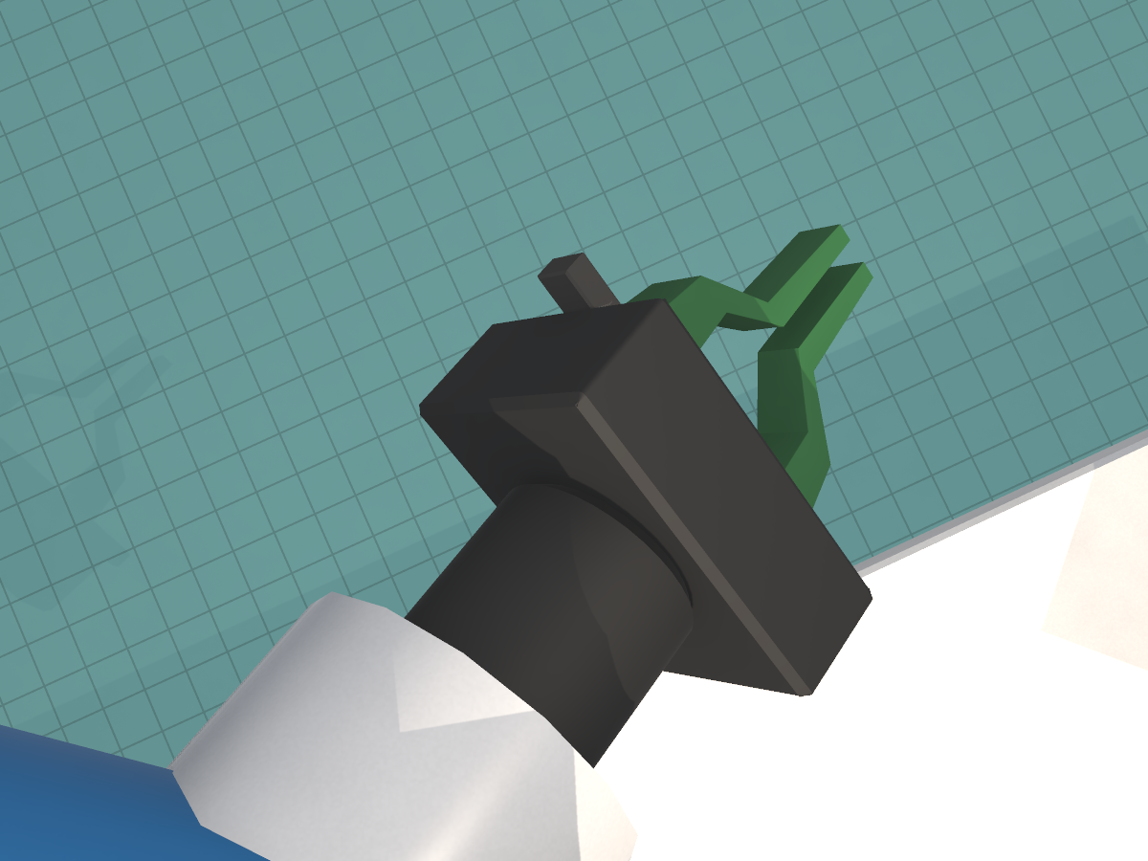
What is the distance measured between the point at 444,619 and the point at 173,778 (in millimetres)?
49

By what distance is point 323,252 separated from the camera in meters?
1.140

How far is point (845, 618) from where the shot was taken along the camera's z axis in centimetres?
25.5

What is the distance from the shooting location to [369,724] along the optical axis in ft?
0.658

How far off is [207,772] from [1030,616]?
0.302m

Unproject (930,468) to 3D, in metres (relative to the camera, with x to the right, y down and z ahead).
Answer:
(0.293, 0.031, 1.123)

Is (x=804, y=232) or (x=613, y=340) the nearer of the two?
(x=613, y=340)

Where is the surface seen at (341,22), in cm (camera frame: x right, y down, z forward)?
(-19.8, -34.7, 115.8)

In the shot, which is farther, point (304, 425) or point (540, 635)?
point (304, 425)

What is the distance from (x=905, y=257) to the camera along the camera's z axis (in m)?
1.139

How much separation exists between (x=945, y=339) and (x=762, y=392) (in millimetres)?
890

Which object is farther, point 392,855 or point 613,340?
point 613,340

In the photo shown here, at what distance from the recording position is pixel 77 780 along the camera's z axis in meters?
0.198

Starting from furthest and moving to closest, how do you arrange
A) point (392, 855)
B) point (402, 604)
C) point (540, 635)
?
point (402, 604)
point (540, 635)
point (392, 855)

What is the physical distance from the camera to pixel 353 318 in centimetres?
113.5

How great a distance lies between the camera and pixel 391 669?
0.206 m

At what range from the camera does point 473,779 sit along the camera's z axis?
199 mm

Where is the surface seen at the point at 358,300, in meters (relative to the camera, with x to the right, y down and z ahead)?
(-0.180, -0.108, 1.136)

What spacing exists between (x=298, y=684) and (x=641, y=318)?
0.081 metres

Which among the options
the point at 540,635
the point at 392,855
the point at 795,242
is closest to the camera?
the point at 392,855

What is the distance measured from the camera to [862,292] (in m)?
0.290

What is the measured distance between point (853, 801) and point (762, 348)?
197 mm
